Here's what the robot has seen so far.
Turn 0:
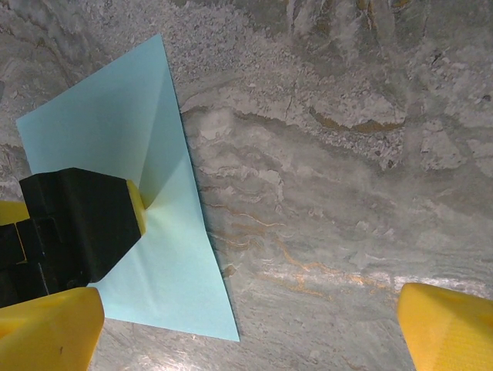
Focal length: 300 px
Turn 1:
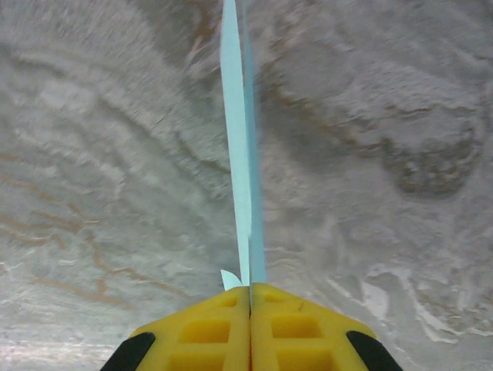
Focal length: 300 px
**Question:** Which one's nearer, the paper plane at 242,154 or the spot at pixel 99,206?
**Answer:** The spot at pixel 99,206

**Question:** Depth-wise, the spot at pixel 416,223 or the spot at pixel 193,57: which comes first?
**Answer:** The spot at pixel 193,57

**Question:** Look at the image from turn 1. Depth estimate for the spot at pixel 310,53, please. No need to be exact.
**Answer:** Roughly 20 cm

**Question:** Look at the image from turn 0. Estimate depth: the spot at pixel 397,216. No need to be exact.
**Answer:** Roughly 13 cm

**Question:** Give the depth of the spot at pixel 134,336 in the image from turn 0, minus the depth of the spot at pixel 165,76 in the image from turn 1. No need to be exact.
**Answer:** 9 cm

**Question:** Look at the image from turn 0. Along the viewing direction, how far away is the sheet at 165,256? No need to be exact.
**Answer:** Roughly 21 cm

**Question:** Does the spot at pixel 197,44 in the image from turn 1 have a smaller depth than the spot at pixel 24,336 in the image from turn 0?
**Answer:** Nope

